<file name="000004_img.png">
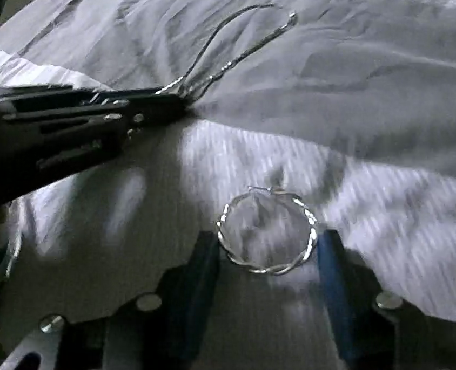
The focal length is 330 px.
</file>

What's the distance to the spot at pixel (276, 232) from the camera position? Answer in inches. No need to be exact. 5
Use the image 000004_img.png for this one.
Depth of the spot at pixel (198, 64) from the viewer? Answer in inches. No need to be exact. 8
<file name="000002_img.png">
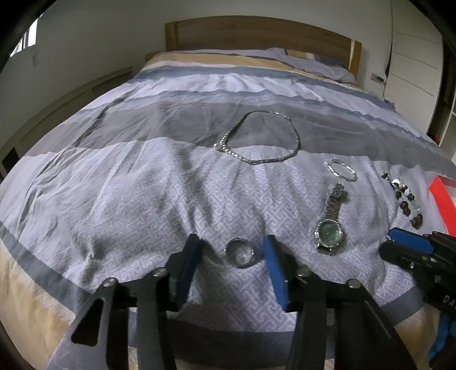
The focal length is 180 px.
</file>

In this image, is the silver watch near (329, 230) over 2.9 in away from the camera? Yes
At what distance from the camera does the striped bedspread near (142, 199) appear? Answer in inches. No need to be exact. 5
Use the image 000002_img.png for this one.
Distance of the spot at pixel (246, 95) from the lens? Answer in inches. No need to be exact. 13
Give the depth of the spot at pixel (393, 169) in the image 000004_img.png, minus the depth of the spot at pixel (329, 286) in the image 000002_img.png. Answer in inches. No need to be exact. 2
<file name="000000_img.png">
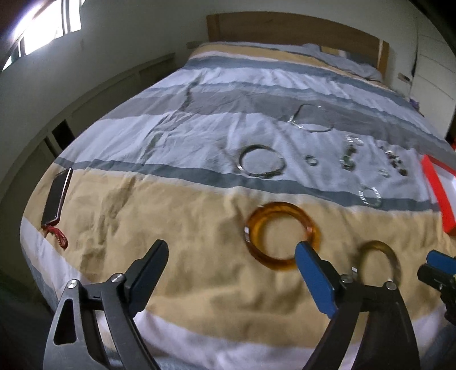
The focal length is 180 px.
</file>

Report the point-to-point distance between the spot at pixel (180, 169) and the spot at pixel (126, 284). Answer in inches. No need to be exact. 8
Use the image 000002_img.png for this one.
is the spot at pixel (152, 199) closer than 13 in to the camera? Yes
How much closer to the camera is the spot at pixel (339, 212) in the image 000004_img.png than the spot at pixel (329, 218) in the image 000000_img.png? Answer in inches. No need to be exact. 2
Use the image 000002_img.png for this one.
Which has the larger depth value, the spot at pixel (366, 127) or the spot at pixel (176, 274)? spot at pixel (366, 127)
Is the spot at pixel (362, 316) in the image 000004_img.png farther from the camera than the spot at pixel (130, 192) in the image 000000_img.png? No
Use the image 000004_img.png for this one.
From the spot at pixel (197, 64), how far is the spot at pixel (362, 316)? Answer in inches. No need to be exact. 7
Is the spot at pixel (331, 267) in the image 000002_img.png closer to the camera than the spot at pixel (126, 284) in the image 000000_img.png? No
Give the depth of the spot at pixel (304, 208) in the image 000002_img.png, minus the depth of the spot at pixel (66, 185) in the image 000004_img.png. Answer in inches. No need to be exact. -2
